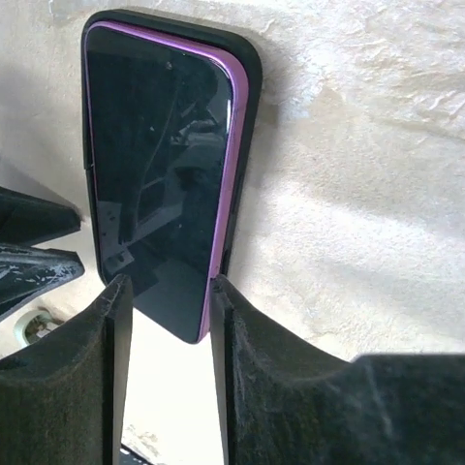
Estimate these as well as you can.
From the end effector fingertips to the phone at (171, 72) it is 7 cm.
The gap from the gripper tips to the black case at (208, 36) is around 8 cm.
